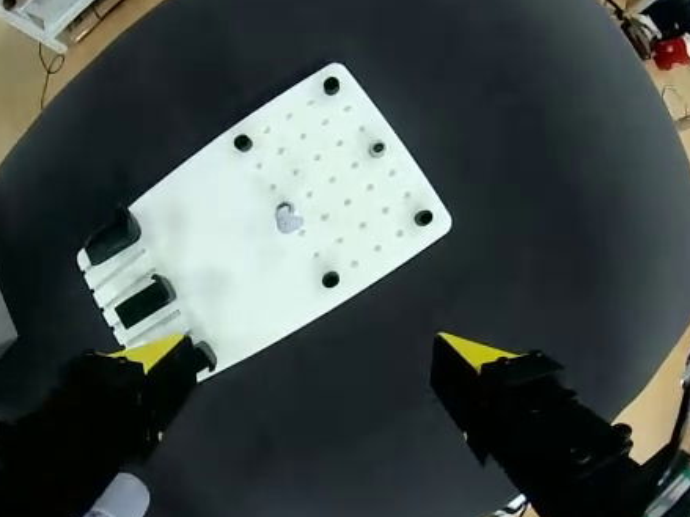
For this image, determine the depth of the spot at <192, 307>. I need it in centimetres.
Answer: 24.5 cm
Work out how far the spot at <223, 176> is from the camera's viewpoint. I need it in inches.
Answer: 9.3 in
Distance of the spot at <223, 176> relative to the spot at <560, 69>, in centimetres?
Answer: 32.9 cm
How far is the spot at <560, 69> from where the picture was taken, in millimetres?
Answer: 236 mm
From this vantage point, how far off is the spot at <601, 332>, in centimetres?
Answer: 26.0 cm
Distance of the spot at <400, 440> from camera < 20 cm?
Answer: no
